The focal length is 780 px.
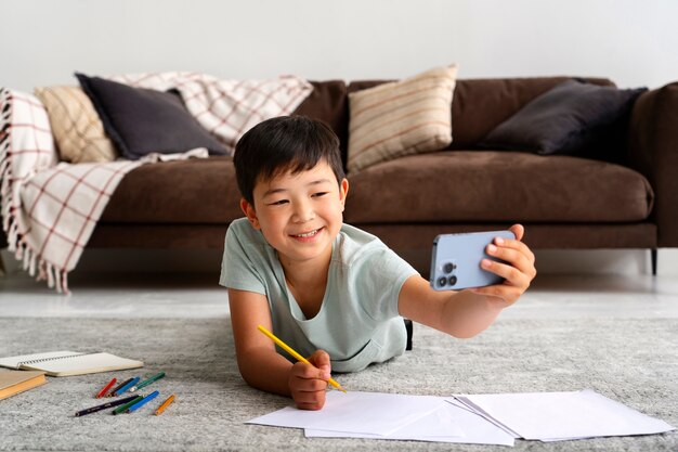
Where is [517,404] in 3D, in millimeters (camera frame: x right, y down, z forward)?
(296, 297, 1301)

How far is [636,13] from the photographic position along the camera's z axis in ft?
11.5

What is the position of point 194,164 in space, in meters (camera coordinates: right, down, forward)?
(-0.53, -0.23, 2.86)

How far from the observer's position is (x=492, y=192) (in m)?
2.63

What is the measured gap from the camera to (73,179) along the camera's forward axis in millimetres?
2793

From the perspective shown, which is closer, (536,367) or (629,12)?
(536,367)

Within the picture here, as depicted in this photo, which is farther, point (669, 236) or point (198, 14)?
point (198, 14)

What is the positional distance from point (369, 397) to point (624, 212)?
1575mm

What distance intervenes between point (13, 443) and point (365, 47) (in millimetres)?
2824

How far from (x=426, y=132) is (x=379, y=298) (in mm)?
1741

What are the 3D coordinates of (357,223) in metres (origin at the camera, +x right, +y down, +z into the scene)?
(0.06, -0.01, 2.69)

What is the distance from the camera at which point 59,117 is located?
310cm

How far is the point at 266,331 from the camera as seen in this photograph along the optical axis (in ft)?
4.31

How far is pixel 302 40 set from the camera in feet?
12.1

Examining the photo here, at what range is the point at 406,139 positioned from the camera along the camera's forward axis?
10.1 feet

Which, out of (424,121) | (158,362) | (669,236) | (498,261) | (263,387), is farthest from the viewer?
(424,121)

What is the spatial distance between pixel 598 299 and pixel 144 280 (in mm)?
1807

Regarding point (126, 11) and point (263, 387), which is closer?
point (263, 387)

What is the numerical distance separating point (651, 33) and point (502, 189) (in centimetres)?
144

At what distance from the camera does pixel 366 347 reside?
1546 mm

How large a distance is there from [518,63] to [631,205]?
3.99ft

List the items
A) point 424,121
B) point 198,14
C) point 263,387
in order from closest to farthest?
1. point 263,387
2. point 424,121
3. point 198,14

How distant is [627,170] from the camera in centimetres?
264
